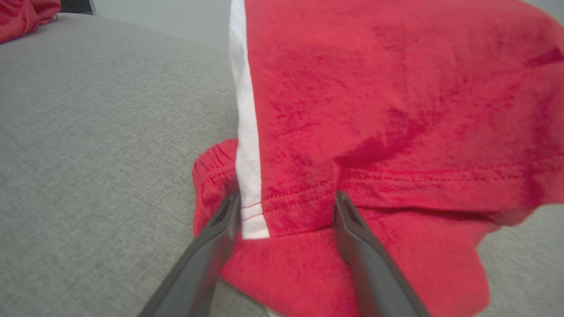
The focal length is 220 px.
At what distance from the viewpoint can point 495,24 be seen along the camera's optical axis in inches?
3.43

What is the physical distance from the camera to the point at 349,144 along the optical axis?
9.2cm

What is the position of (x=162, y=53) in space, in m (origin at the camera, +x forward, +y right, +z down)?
(0.240, -0.134, -0.137)

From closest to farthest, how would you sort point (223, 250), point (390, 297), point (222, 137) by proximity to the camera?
point (390, 297) < point (223, 250) < point (222, 137)

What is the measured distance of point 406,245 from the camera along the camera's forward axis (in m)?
0.090

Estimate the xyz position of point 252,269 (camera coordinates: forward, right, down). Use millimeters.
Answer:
(85, -12, 37)

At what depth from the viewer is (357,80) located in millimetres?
95

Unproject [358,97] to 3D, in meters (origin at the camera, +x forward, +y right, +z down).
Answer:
(0.094, 0.033, -0.034)

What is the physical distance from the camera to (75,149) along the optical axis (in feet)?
0.387

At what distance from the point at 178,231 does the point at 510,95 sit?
0.154 metres

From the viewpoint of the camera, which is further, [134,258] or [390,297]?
[134,258]

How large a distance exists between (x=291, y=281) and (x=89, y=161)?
0.121 metres

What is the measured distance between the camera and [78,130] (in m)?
0.129

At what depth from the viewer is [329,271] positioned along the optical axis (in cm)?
8.6

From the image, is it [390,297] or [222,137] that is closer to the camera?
[390,297]

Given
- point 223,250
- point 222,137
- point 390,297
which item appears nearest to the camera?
point 390,297

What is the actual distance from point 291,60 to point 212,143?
0.072 m

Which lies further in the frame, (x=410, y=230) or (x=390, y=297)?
(x=410, y=230)

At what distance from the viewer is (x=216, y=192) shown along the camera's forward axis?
94 millimetres

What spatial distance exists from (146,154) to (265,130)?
7.7 centimetres

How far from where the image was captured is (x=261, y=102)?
92 mm

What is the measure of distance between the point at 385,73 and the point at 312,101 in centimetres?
3.5

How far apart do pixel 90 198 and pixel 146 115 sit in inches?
2.85
